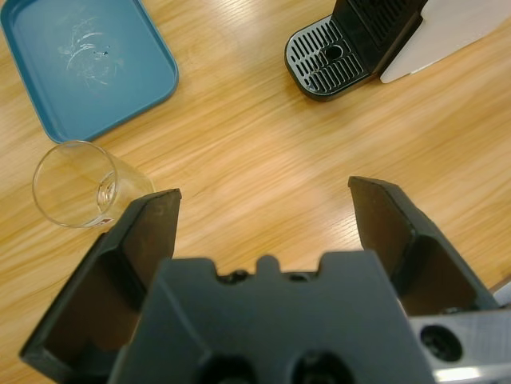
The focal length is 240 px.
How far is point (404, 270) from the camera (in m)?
0.083
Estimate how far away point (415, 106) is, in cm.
28.6
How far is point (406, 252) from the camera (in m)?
0.079
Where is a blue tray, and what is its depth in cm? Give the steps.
Pixel: (88, 64)
Edge pixels: (22, 82), (152, 22)
Size in the image = sqrt((152 - 22)^2 + (82 - 22)^2) = 143 px
Real size ≈ 17.3 cm
Distance = focal length * real size / size in the image = 240 * 17.3 / 143 = 29.0 cm
